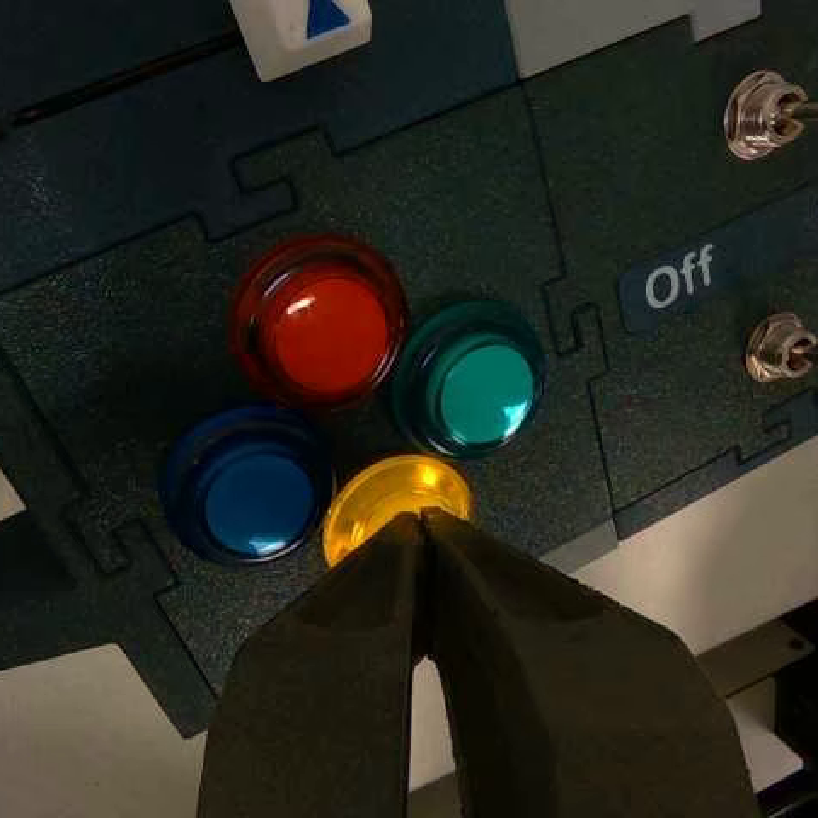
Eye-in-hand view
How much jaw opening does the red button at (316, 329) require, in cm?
3.1cm
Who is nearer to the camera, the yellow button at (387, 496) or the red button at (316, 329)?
the red button
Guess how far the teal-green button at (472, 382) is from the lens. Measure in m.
0.137m
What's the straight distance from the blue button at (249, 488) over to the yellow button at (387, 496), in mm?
29mm
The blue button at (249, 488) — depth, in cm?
13.0cm
